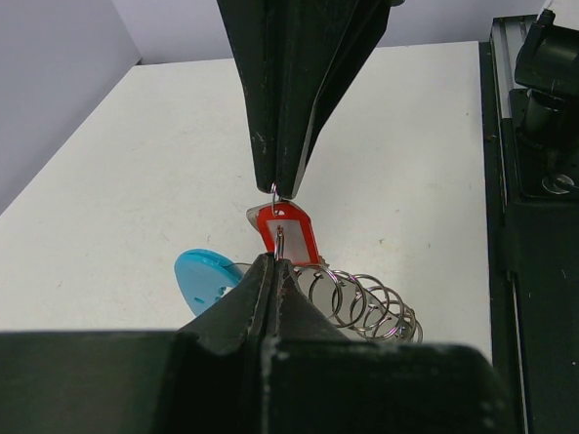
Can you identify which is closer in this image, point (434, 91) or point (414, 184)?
point (414, 184)

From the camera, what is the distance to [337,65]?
5.37 inches

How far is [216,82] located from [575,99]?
569 millimetres

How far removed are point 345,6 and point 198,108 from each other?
0.628 metres

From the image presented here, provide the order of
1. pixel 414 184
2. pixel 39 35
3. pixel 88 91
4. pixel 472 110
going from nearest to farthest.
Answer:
1. pixel 414 184
2. pixel 472 110
3. pixel 39 35
4. pixel 88 91

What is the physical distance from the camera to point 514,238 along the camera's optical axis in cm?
39.2

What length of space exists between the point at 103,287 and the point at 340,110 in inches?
16.27

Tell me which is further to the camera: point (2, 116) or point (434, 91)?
point (2, 116)

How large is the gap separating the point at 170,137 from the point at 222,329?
616 mm

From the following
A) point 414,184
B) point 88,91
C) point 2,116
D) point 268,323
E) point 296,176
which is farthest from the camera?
point 88,91

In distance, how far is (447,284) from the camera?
37.4 centimetres

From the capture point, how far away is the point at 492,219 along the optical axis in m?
0.416

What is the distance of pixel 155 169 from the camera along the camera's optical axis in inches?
23.50

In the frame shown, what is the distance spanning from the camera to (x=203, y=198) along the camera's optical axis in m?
0.530

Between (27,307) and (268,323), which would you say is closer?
(268,323)

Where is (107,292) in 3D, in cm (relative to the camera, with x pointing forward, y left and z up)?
(45.9, 21.9, -9.1)

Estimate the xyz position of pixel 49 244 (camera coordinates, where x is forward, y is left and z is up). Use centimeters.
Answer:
(54.0, 34.2, -3.9)

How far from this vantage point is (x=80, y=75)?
0.756 meters

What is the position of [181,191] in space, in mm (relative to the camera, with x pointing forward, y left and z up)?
(549, 155, 36)

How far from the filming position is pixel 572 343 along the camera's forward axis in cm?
31.7

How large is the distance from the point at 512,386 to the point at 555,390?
1.17 inches

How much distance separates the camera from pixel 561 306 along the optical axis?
33.8 centimetres

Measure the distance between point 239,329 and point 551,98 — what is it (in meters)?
0.452
